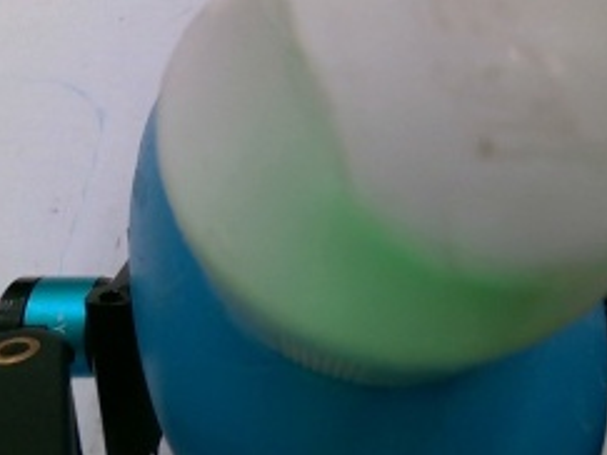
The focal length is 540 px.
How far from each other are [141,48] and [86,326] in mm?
262

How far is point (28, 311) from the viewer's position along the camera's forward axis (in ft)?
0.284

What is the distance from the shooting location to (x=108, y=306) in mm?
86

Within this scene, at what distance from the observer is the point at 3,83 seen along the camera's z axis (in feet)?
0.983

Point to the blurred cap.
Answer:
(428, 126)

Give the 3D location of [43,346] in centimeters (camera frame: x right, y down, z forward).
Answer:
(-3.7, 1.7, 7.5)

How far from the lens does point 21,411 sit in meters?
0.062

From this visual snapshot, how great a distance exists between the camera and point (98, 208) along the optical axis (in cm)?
27.6

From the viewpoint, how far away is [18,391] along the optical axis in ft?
0.214

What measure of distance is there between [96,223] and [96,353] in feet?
0.663

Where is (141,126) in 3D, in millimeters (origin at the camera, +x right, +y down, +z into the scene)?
(-89, -55, 294)

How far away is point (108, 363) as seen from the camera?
86 millimetres

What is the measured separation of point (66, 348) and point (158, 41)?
0.273 meters

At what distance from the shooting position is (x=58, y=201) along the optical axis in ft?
0.906
